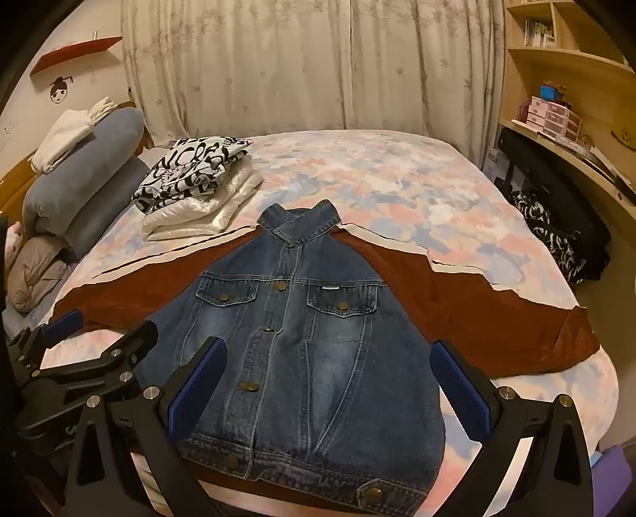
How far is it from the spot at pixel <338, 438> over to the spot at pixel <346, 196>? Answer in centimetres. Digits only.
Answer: 68.4
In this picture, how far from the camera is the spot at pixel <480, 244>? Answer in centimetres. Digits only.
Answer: 62.4
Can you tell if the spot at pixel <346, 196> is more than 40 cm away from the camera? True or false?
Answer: true
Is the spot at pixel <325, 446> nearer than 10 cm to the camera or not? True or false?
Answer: false
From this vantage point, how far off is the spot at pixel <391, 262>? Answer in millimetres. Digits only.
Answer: 550
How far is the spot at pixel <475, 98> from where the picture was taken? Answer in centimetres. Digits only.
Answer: 115.5
